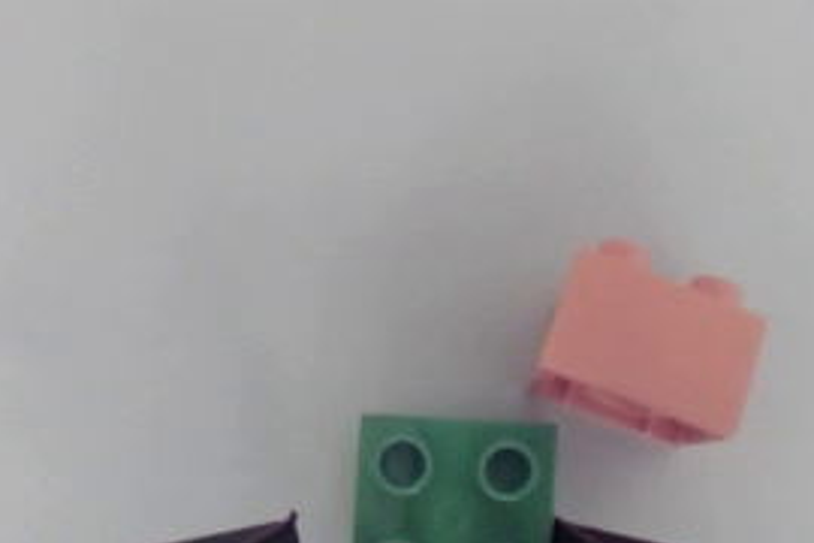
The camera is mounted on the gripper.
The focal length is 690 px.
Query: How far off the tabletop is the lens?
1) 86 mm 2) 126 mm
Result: 2
